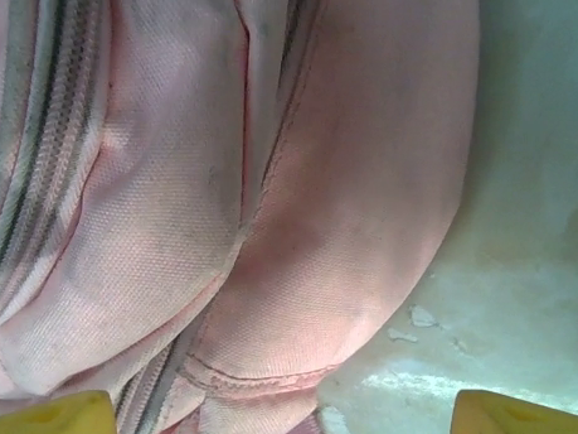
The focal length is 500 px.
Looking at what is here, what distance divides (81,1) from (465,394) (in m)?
0.104

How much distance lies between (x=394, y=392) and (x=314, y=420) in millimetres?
38

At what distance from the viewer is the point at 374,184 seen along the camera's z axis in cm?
12.8

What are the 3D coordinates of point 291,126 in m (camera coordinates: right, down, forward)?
(0.001, -0.022, 0.124)

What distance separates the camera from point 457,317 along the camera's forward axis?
0.146 meters

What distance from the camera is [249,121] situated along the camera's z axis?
109 millimetres

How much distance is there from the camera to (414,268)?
0.136 meters

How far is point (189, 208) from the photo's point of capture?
10.6 cm

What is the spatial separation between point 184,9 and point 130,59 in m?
0.016

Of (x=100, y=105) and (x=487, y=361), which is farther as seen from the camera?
(x=487, y=361)

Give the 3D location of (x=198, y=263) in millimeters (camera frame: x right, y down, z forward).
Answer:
(-20, 10, 110)

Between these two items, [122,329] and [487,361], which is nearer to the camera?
[122,329]

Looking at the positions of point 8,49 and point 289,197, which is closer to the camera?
point 8,49

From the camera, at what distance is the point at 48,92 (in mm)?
100

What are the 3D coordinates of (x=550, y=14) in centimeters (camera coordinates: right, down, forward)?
(6.5, -5.0, 12.4)

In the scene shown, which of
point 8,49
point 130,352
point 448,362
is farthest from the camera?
point 448,362

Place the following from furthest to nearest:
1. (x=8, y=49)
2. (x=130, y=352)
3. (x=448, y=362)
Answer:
1. (x=448, y=362)
2. (x=130, y=352)
3. (x=8, y=49)

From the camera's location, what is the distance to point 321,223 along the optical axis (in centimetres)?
12.8

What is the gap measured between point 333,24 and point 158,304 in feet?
0.260

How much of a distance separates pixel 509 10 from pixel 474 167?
41 mm

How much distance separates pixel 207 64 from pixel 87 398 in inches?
2.62

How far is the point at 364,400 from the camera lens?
0.169 metres

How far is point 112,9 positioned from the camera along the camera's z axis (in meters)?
0.102
